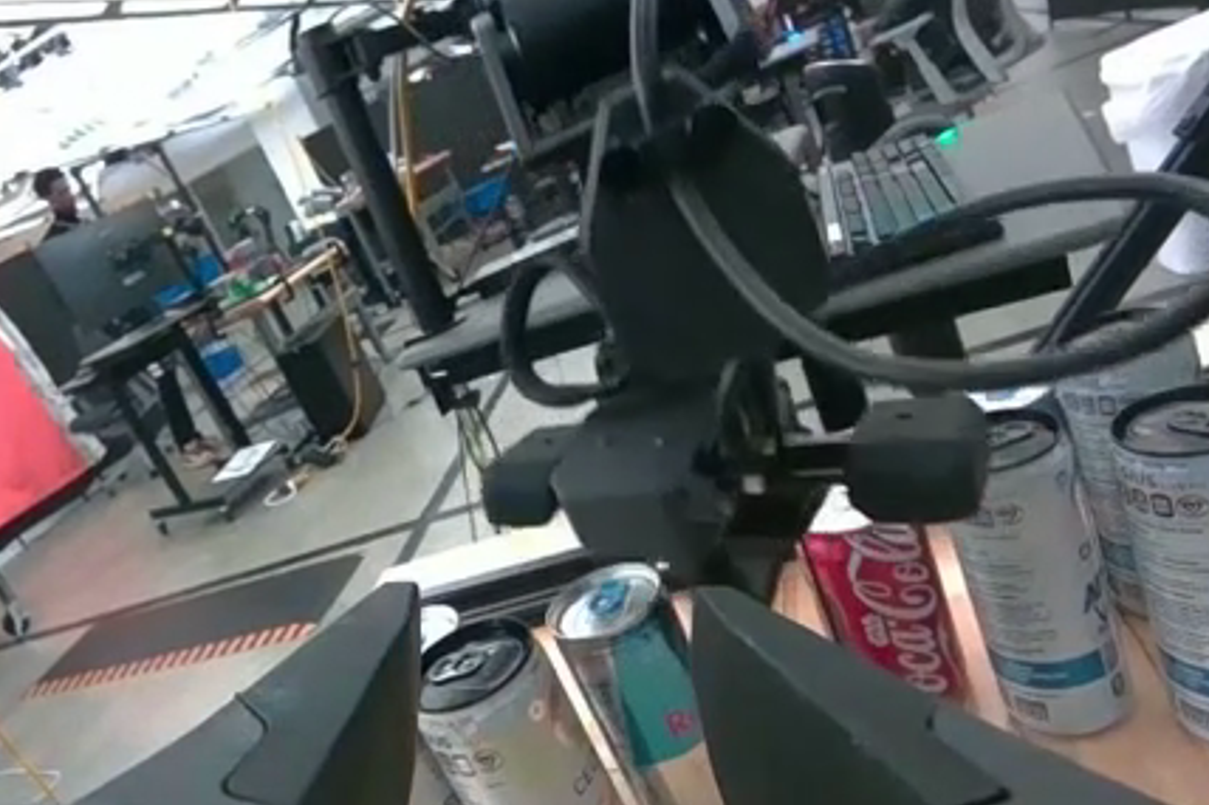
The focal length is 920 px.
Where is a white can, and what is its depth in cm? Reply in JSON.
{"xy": [1026, 552], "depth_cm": 39.7}
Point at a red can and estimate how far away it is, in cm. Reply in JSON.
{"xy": [871, 557], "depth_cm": 45.1}
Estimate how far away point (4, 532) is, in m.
5.121
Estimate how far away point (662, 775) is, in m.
0.402
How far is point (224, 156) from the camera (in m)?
5.269
